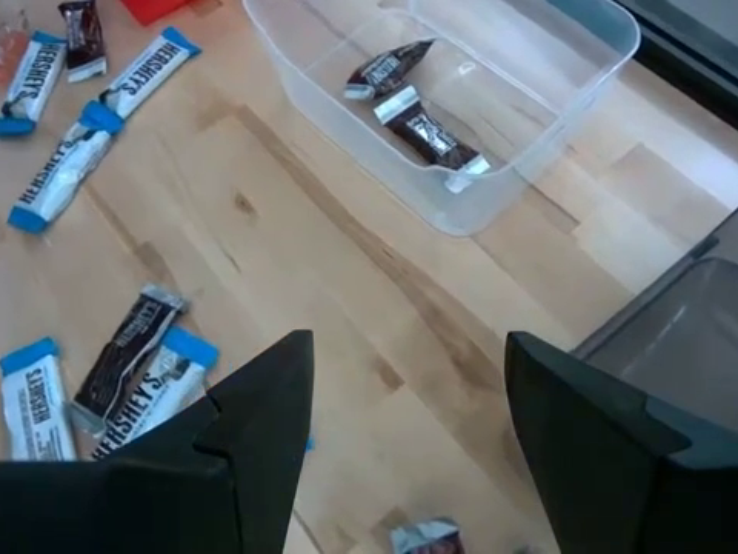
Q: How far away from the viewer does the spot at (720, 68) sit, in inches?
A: 12.5 inches
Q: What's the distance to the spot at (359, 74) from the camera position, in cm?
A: 33.0 centimetres
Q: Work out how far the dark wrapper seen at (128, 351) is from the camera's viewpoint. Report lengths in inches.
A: 11.1 inches
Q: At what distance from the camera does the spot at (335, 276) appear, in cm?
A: 30.1 centimetres
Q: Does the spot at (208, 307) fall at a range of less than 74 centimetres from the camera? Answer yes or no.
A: yes
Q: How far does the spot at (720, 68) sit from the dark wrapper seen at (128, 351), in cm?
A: 40.5 centimetres
